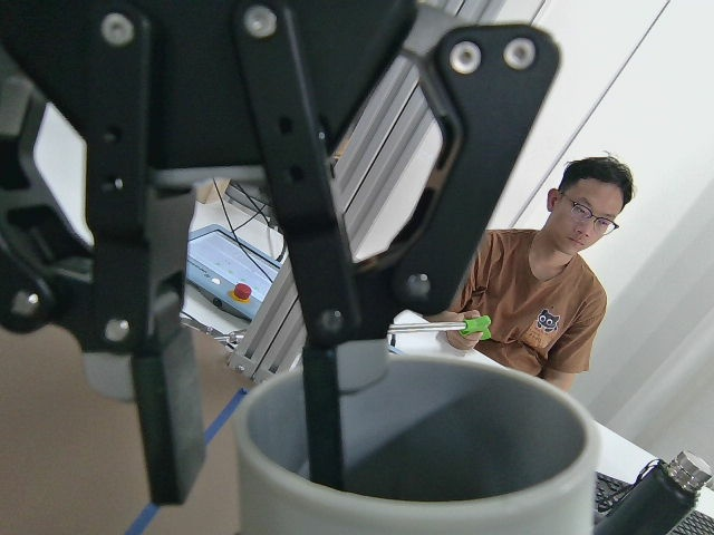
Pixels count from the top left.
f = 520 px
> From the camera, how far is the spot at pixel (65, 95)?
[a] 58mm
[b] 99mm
b
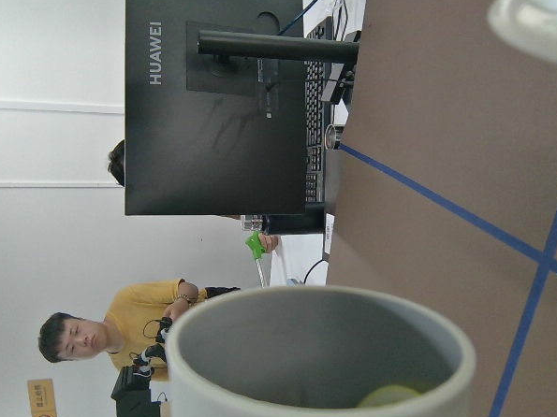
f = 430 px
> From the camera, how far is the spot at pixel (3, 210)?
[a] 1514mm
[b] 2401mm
b
